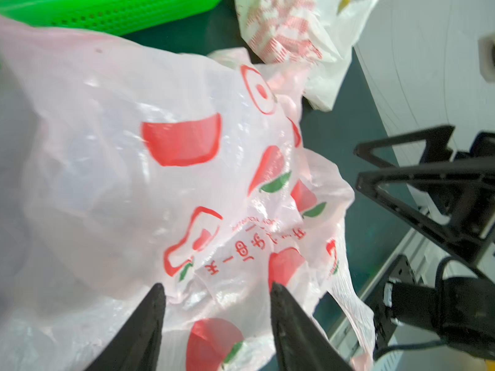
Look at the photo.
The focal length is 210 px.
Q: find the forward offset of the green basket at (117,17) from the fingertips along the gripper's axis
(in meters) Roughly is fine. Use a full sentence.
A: The forward offset of the green basket at (117,17) from the gripper's fingertips along the gripper's axis is 0.16m.
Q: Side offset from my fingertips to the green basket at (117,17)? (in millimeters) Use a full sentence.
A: Relative to the jaws, the side-to-side position of the green basket at (117,17) is 91mm to the left.
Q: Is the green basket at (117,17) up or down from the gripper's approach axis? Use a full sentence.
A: To aim directly at the green basket at (117,17), the end effector must shift, in its own frame, up.
